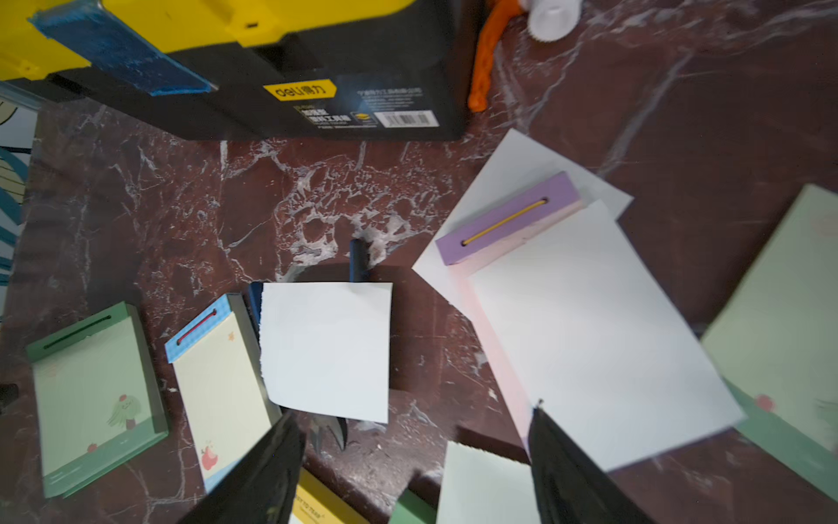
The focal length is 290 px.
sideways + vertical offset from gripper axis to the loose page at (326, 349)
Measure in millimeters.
You'd move 68 millimeters to the left and 73 millimeters down.
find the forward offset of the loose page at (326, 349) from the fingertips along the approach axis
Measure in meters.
0.11 meters forward.
